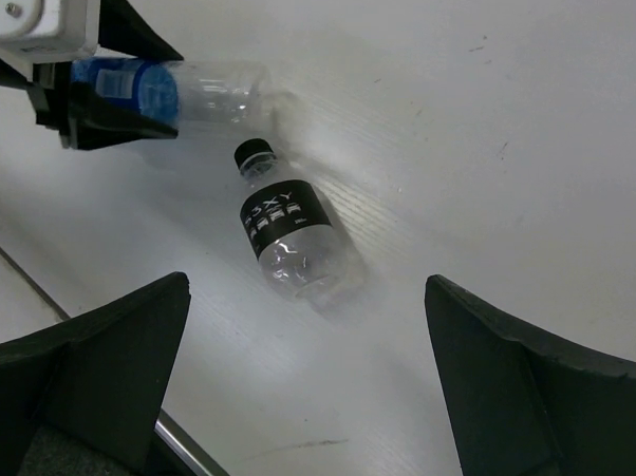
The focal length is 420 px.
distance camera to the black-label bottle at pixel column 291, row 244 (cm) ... 28.9
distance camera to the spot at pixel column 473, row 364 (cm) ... 10.1
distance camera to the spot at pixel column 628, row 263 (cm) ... 27.7
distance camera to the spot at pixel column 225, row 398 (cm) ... 35.3
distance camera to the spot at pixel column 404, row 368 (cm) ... 31.3
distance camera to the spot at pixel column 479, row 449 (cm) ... 9.8
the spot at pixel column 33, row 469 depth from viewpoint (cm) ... 7.4
